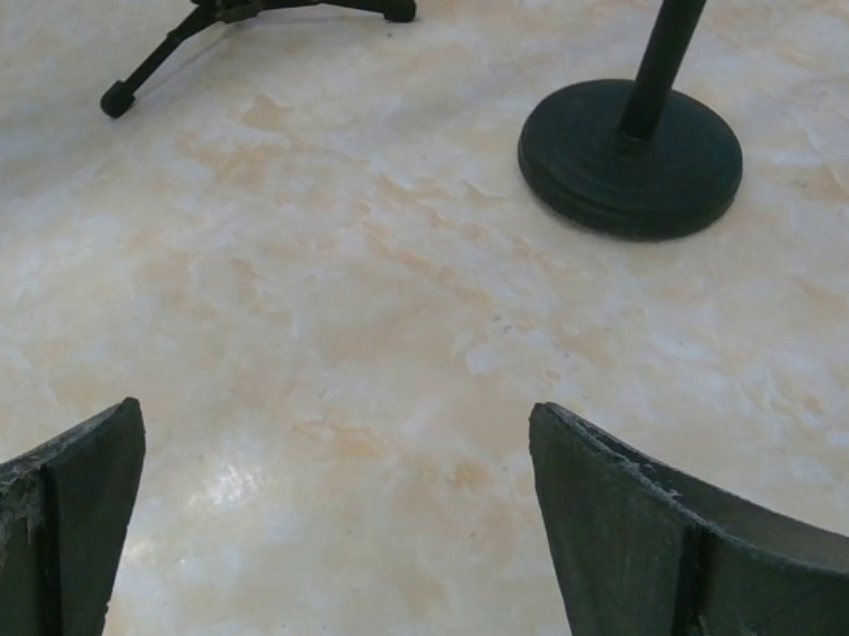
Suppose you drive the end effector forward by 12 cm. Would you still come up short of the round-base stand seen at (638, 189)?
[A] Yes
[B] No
A

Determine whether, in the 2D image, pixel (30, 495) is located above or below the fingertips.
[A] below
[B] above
A

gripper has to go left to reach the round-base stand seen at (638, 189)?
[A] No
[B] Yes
A

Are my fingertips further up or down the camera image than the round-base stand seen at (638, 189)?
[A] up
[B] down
B

